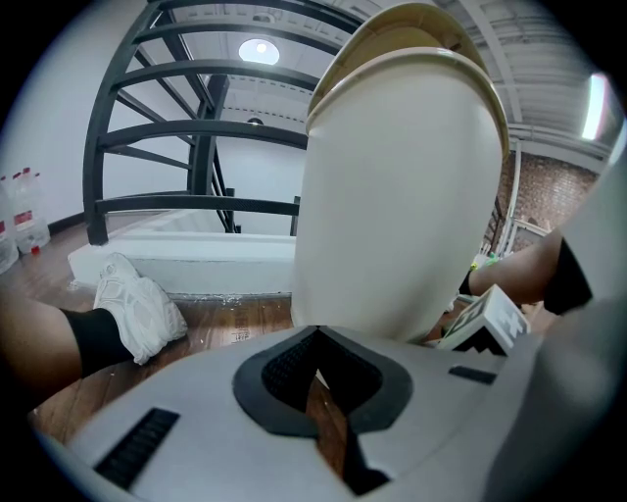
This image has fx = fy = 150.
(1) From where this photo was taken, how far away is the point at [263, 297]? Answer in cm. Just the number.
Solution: 33.4
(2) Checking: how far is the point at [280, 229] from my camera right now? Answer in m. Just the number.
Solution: 3.376
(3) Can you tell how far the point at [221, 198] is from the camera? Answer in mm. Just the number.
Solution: 296
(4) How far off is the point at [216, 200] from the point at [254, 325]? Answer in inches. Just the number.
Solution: 11.2
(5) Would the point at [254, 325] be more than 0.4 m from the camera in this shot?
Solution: No.
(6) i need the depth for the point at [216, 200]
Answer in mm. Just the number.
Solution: 292
